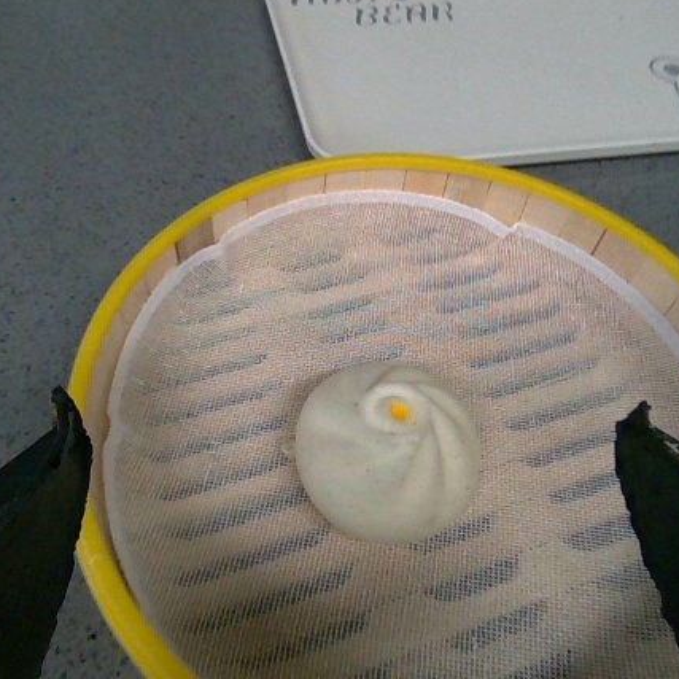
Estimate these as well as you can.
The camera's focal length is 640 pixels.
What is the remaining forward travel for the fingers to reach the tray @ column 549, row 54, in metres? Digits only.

0.405

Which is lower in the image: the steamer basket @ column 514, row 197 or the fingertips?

the fingertips

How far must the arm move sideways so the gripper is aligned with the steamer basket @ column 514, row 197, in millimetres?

right 84

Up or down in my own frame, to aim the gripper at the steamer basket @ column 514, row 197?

down

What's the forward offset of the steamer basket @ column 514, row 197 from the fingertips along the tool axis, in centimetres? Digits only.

17.0

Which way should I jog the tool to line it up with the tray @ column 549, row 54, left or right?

right

